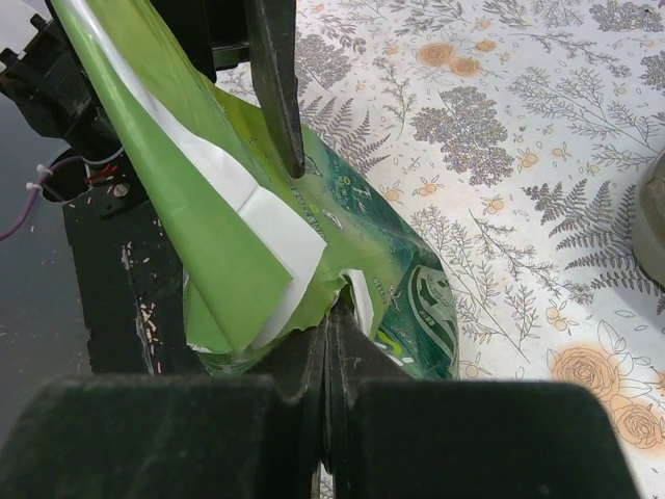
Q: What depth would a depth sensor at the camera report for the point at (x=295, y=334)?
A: It's 10.7 centimetres away.
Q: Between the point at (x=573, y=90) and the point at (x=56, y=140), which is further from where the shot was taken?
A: That would be the point at (x=56, y=140).
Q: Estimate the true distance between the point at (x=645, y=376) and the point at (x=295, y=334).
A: 29.2 centimetres
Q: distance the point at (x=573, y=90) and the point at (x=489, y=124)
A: My estimate is 8.9 centimetres.
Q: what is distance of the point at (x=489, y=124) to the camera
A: Roughly 40.4 centimetres.
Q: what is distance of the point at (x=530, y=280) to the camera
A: 32.6 centimetres.
